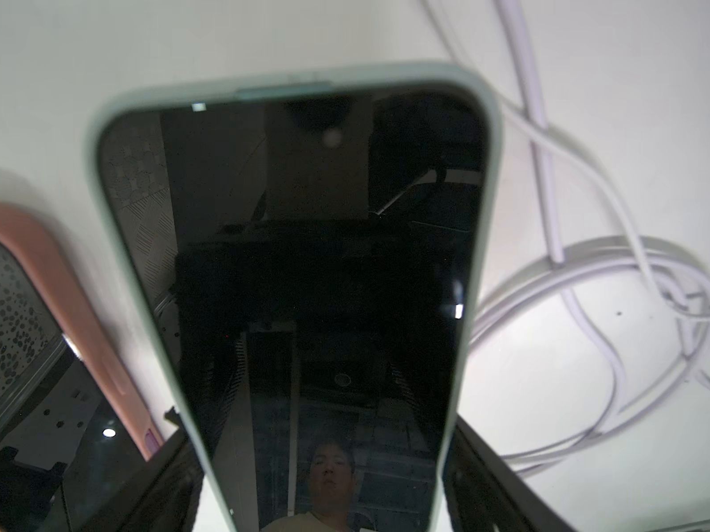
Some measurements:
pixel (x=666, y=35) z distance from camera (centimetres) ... 8
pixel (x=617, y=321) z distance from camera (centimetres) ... 14
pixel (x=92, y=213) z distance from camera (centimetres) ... 7
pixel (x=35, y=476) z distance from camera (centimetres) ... 10
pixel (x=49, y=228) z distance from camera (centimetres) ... 7
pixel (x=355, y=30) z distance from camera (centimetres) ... 7
